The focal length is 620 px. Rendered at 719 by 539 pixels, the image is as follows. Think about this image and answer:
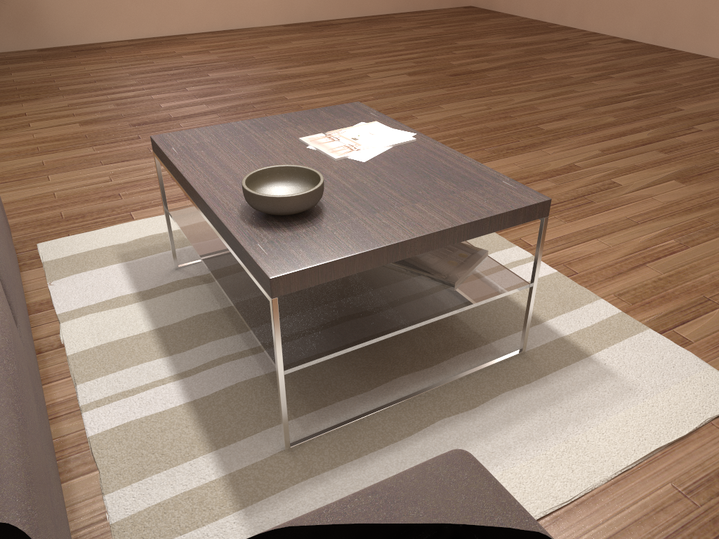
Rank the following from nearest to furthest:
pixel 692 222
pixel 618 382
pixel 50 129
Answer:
1. pixel 618 382
2. pixel 692 222
3. pixel 50 129

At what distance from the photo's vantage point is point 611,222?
2.87 meters

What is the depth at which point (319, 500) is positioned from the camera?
1541 millimetres

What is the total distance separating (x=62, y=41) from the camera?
20.3 ft

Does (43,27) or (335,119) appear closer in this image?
(335,119)

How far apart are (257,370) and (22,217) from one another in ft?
5.51

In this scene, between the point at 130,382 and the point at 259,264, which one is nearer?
the point at 259,264

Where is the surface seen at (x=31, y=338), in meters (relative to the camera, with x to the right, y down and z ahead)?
(-1.03, 0.22, 1.96)

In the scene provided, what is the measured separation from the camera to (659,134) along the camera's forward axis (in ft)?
12.8

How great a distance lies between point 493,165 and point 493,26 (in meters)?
4.29

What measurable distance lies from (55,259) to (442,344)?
5.39 feet

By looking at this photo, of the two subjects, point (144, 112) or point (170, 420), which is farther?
point (144, 112)

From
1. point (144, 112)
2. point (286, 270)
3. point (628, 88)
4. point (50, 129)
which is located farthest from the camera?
point (628, 88)

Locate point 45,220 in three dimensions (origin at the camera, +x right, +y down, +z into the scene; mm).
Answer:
(-1456, -227, 2892)

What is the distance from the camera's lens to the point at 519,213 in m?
1.72

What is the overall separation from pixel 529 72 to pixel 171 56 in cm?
325

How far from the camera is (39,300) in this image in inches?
91.5

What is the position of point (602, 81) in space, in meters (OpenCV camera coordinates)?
(1.94, -1.50, 4.99)

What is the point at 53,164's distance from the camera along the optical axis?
11.5 ft

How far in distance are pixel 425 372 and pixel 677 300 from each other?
3.48 ft

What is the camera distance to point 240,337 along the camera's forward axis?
6.93ft

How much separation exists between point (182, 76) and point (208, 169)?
11.8 feet

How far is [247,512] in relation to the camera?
1.52 metres
